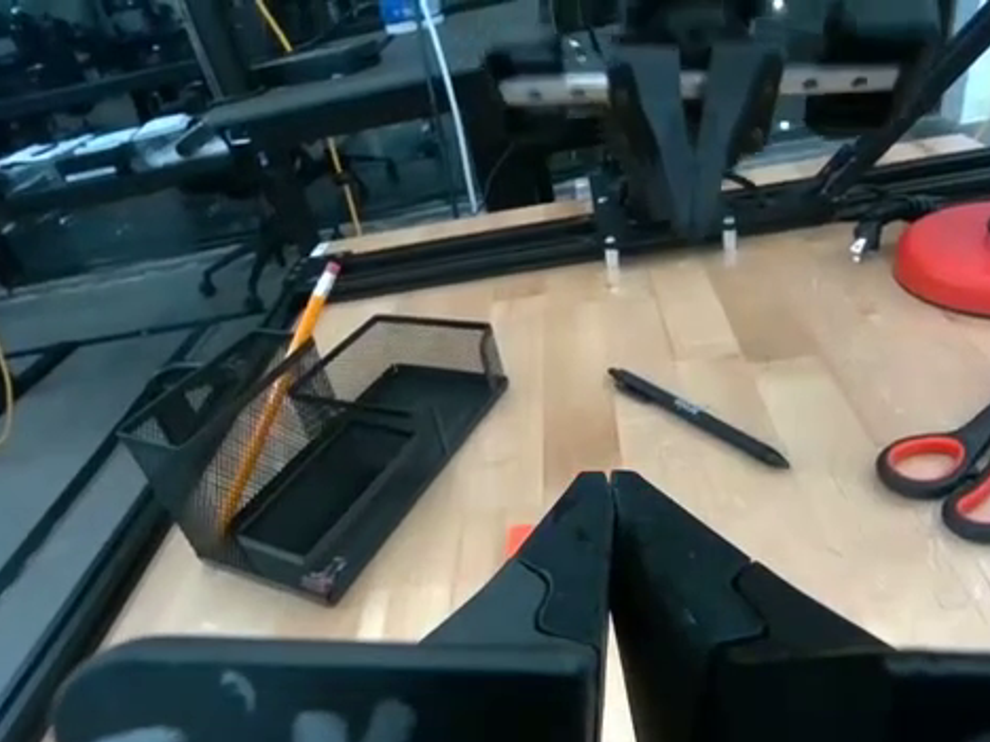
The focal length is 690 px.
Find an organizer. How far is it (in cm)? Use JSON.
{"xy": [352, 419], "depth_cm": 42.6}
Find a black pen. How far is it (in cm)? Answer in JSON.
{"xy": [633, 383], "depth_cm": 45.8}
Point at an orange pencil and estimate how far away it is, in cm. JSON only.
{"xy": [318, 299], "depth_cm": 39.1}
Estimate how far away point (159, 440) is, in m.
0.361
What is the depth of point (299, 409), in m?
0.407
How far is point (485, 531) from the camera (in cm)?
38.3
